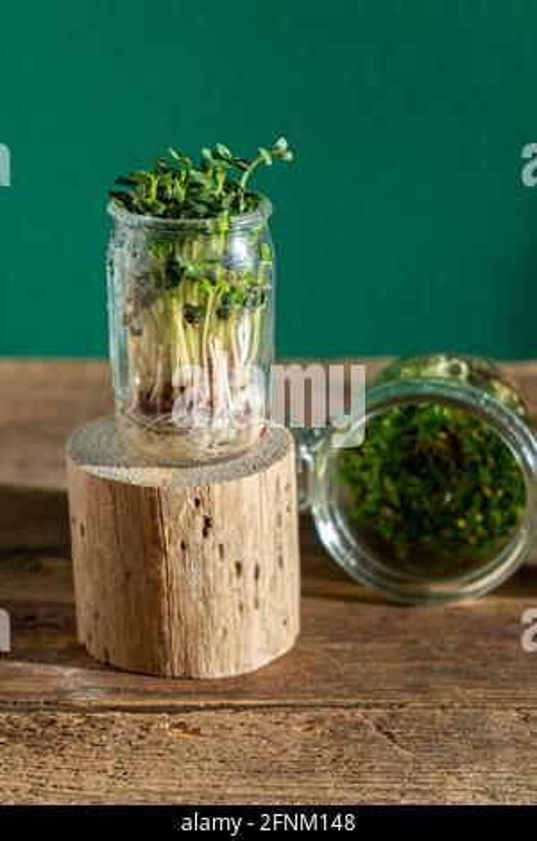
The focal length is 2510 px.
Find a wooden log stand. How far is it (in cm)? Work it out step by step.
Location: (183, 557)
Opposite edges: (68, 464), (292, 643)
Apparent span = sqrt((292 - 68)**2 + (643 - 464)**2) = 287 px
True span ~ 10.9 cm
Depth = focal length * true span / apparent span = 2510 * 10.9 / 287 = 95.3 cm
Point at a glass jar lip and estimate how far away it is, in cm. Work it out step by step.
Location: (192, 222)
Opposite edges: (113, 219), (271, 213)
Apparent span = sqrt((271 - 113)**2 + (219 - 213)**2) = 158 px
True span ~ 5.9 cm
Depth = focal length * true span / apparent span = 2510 * 5.9 / 158 = 93.7 cm
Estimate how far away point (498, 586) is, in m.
1.030
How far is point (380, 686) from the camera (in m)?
0.953
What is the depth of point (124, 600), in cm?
95.9
